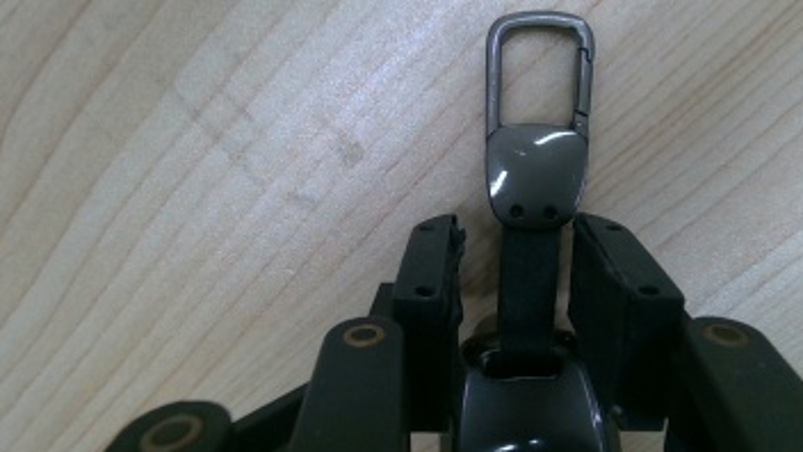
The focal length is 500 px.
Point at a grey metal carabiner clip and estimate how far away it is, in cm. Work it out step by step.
Position in the image: (534, 151)
Edge pixels: (487, 120), (587, 120)
Size in pixels = 587 - 487 = 100 px
Real size ≈ 2.0 cm
Depth = focal length · real size / size in pixels = 500 · 2.0 / 100 = 10.0 cm
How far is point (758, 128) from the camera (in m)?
0.104
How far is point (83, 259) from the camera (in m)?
0.119
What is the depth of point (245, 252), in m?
0.117
